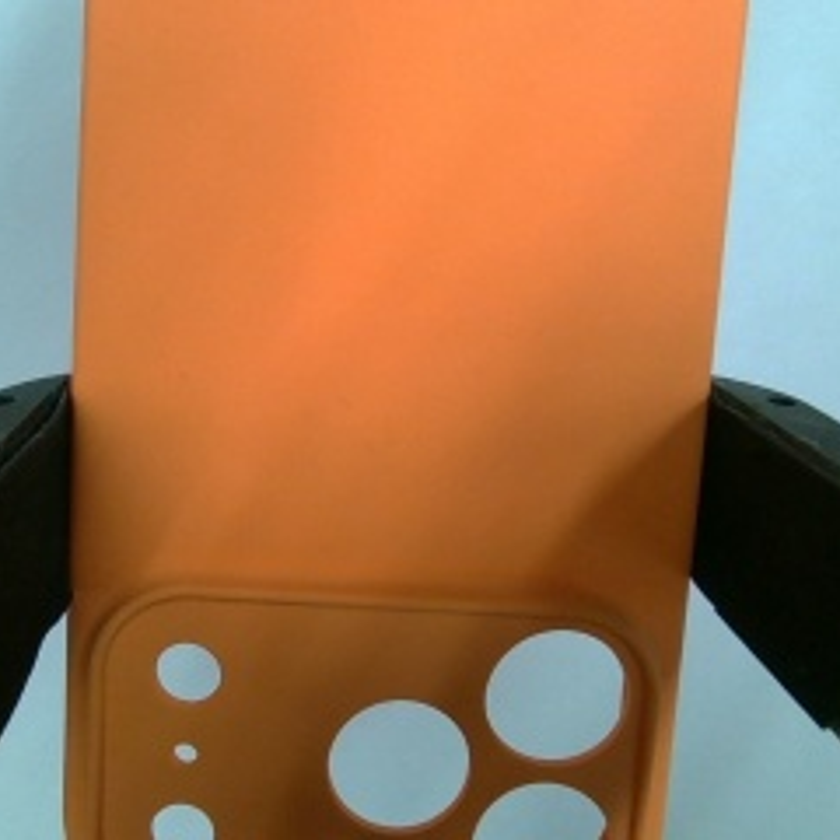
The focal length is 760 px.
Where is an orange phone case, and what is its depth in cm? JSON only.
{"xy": [400, 197], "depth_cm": 8.0}
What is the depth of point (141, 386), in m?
0.08
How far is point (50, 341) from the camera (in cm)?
18.4
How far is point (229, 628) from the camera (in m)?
0.08
